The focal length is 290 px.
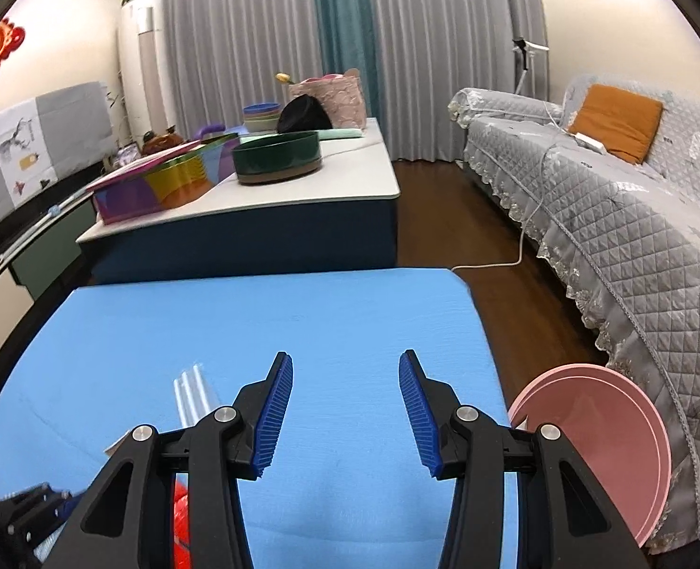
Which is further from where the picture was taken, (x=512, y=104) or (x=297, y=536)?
(x=512, y=104)

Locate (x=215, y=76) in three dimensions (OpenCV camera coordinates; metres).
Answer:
(-1.008, -1.588, 1.613)

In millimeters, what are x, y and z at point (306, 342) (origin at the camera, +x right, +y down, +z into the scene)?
(-43, 57, 282)

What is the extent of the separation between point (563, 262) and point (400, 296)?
0.64 metres

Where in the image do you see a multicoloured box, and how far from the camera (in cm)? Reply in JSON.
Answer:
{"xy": [165, 187], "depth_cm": 35.2}

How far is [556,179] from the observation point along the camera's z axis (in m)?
0.65

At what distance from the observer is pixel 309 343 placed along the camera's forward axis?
28.0cm

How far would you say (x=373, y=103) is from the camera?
1.75 metres

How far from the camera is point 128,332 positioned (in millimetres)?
305

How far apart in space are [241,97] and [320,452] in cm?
231.3

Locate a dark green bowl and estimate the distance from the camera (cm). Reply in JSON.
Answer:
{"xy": [276, 156], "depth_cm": 37.5}

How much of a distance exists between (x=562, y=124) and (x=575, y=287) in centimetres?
127.8

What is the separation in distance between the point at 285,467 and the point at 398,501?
86mm

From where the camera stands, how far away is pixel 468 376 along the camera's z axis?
9.16 inches

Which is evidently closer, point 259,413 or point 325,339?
point 259,413

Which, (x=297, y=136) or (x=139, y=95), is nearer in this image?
(x=297, y=136)

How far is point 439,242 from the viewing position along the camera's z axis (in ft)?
3.43

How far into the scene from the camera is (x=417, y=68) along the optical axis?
5.180 ft

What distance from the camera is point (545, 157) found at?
2.230 feet
